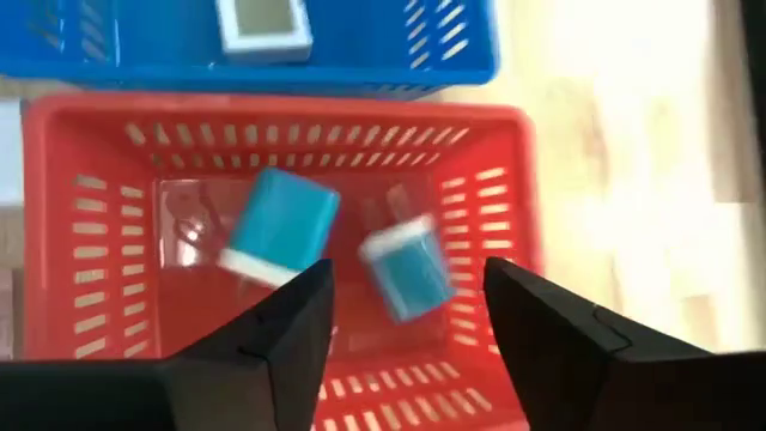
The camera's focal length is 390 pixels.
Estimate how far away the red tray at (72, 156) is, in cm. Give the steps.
True size ≈ 15.3 cm
Opposite edges: (26, 258), (540, 268)
Size in the image = sqrt((540 - 26)^2 + (268 - 258)^2) = 514 px
Distance = focal length * true size / size in the image = 390 * 15.3 / 514 = 11.6 cm
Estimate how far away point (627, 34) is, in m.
0.240
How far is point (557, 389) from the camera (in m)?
0.072
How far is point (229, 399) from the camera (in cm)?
4.7
